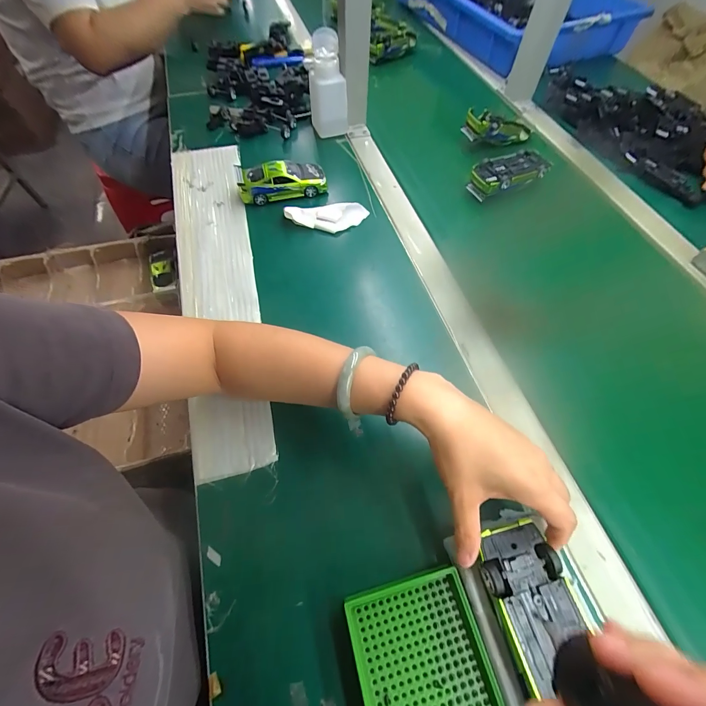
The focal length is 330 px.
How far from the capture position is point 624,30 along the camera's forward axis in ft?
2.298

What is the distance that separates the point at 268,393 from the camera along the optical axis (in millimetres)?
306

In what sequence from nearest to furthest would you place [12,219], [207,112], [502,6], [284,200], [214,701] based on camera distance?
1. [214,701]
2. [284,200]
3. [207,112]
4. [502,6]
5. [12,219]

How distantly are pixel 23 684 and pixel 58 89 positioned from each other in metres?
1.214

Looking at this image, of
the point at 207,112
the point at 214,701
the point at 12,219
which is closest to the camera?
the point at 214,701

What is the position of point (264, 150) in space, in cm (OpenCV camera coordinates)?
(-15.8, -36.1, 58.6)

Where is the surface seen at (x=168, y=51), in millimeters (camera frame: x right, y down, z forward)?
(-443, -724, 789)

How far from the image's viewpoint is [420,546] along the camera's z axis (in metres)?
0.282

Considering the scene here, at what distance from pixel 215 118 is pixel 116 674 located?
75.3 centimetres

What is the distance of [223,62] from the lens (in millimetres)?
688

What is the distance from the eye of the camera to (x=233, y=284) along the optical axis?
0.423 m

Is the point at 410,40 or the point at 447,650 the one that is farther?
the point at 410,40

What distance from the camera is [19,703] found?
14.4 centimetres

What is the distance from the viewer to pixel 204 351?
10.97 inches

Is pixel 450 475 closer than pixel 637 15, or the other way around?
pixel 450 475

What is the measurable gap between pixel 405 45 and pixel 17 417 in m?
0.935

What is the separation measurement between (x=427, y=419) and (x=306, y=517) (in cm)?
15.4

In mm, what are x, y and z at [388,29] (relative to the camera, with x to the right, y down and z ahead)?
(79, -724, 733)

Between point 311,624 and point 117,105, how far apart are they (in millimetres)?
1205

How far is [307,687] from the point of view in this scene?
0.242 meters

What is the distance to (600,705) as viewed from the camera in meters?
0.119

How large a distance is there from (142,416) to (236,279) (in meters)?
0.287

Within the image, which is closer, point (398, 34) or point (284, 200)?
point (284, 200)
